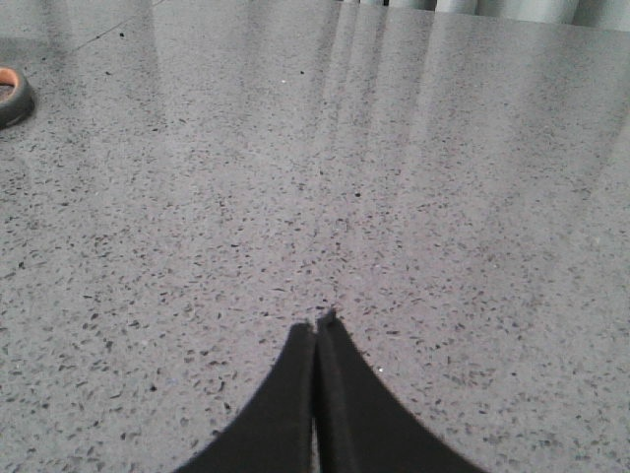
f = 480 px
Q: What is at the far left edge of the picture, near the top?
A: It is a rounded grey object with an orange inner part, only partly in view.
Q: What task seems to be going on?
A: Possibly reaching for something on a countertop
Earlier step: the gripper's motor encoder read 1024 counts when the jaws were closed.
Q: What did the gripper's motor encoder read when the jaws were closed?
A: It read 1024 counts.
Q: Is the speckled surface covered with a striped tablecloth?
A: No, the speckled surface is bare.
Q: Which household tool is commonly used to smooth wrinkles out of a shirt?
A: A clothes iron
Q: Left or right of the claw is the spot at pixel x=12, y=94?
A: Left, as far as I can tell.
